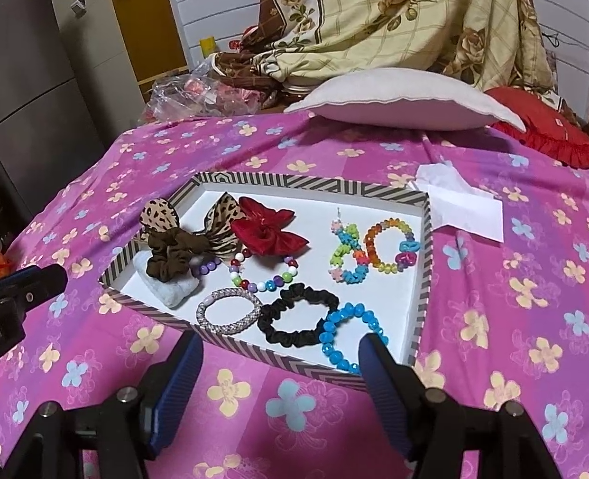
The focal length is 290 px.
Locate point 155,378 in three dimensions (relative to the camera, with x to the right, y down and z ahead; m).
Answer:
(-0.046, 0.045, 0.080)

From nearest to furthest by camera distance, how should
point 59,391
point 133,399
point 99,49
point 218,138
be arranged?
point 133,399 → point 59,391 → point 218,138 → point 99,49

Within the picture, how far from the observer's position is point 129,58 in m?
1.098

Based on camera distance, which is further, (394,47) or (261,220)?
(394,47)

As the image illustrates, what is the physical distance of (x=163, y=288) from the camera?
0.873 feet

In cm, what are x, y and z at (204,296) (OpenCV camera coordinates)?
(-9.3, 5.9, 28.7)

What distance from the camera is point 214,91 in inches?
33.48

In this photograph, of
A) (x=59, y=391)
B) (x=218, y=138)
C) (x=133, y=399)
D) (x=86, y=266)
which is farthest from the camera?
(x=218, y=138)

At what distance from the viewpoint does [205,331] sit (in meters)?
0.220

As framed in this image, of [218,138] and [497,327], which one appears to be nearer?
[497,327]

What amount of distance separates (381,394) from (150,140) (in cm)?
79.3

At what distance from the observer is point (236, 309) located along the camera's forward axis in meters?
0.270

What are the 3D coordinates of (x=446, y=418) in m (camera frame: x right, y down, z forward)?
(0.044, 0.048, 0.061)

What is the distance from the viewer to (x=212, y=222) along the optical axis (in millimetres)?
322

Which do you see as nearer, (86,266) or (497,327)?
(497,327)

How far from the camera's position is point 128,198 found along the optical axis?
48.9 cm

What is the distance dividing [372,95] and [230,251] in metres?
0.340

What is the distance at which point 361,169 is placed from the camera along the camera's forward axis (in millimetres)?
434

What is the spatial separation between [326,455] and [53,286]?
0.700ft

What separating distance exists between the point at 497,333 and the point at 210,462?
0.269 metres

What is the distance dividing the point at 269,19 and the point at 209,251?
868mm

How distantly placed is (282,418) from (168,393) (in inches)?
5.80

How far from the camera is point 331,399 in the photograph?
0.198m
